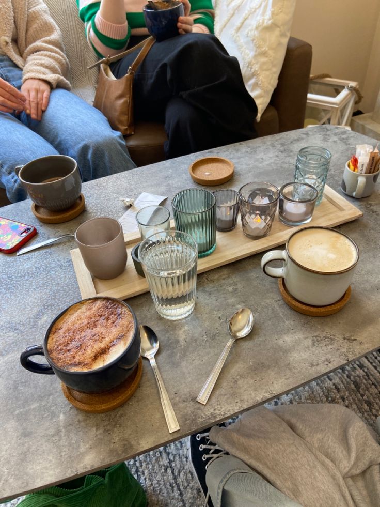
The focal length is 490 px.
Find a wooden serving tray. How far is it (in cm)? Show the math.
Position in the image: (221, 253)
Edges: (80, 288), (361, 212)
Apparent size = √((361 - 80)² + (288 - 212)²) = 291 px
Real size ≈ 43.8 cm
Distance = focal length · real size / apparent size = 490 · 43.8 / 291 = 73.8 cm
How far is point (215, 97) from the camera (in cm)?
119.0
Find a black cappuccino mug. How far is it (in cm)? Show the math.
Position in the image: (94, 374)
Edges: (29, 371), (139, 333)
Apparent size = √((139 - 29)² + (371 - 333)²) = 116 px
Real size ≈ 13.0 cm
Distance = focal length · real size / apparent size = 490 · 13.0 / 116 = 54.9 cm
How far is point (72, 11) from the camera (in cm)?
146.6
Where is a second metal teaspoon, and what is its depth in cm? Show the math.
Position in the image: (149, 354)
Edges: (143, 325), (174, 431)
Apparent size = √((174 - 143)² + (431 - 325)²) = 110 px
Real size ≈ 13.8 cm
Distance = focal length · real size / apparent size = 490 · 13.8 / 110 = 61.5 cm
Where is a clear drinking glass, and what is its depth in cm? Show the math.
Position in the image: (170, 272)
Edges: (165, 231), (177, 319)
Apparent size = √((177 - 165)² + (319 - 231)²) = 89 px
Real size ≈ 11.9 cm
Distance = focal length · real size / apparent size = 490 · 11.9 / 89 = 65.5 cm
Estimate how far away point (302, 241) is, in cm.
65.6
